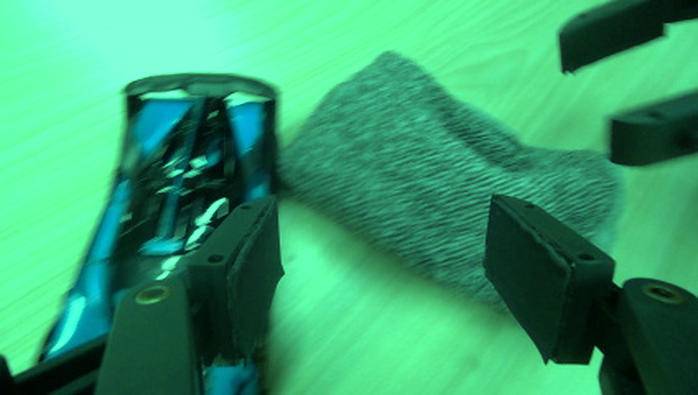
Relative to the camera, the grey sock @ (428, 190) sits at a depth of 14 cm.
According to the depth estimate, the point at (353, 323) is 15 cm from the camera.
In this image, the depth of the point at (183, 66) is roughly 21 cm.
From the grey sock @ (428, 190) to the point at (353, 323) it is 6 cm.
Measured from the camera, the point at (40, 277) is 14 cm away.
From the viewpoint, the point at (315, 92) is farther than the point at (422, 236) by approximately 7 cm.
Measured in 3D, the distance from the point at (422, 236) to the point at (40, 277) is 15 cm.
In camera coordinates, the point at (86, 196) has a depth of 16 cm.
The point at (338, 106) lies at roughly 16 cm from the camera.
